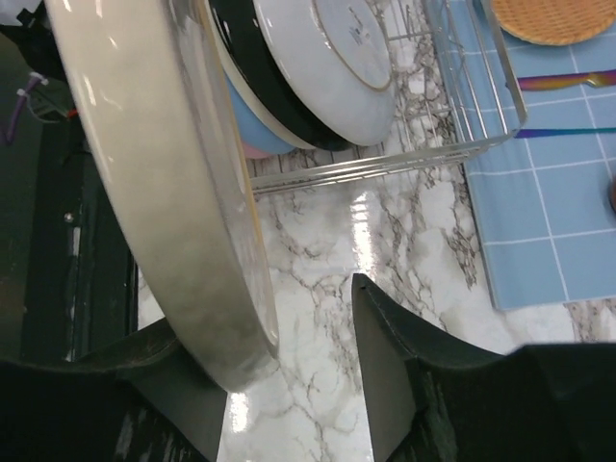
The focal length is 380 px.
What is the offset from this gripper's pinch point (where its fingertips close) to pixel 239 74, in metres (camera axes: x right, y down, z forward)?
(-0.052, -0.147, 0.154)

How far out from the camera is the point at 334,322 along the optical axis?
416mm

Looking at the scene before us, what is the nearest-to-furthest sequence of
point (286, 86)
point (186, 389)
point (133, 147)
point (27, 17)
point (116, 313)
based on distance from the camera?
point (133, 147) < point (186, 389) < point (286, 86) < point (27, 17) < point (116, 313)

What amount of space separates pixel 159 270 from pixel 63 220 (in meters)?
0.484

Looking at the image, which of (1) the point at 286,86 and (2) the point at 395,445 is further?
(1) the point at 286,86

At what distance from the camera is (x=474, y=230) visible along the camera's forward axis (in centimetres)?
42.9

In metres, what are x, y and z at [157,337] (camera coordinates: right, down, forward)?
(-0.035, 0.024, 0.087)

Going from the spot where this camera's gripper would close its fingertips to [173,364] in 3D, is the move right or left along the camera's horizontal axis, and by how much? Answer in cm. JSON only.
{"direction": "left", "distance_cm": 2.3}

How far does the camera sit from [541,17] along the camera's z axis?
470mm

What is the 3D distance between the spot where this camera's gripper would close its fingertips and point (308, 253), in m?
0.287

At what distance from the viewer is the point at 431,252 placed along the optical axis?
427 mm

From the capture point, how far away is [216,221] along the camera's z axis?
0.073 m

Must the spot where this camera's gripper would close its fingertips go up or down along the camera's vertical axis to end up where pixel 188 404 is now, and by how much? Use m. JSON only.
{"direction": "down", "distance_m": 0.021}

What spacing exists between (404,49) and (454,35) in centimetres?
6.4

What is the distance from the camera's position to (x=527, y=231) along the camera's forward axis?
423 millimetres

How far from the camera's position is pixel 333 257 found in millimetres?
434

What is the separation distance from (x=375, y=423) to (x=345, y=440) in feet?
1.070

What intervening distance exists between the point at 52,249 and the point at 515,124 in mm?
583

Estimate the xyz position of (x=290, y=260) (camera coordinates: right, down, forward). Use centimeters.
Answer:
(-2.4, 3.1, 43.6)

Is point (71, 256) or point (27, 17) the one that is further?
point (71, 256)

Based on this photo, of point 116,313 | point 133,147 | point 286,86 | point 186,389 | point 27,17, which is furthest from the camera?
point 116,313

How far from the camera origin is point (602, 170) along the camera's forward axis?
43.3 cm

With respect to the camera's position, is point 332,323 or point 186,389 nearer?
point 186,389

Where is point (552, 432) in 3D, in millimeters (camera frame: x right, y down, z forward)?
(21, 18, 33)

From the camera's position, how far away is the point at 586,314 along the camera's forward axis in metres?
0.400
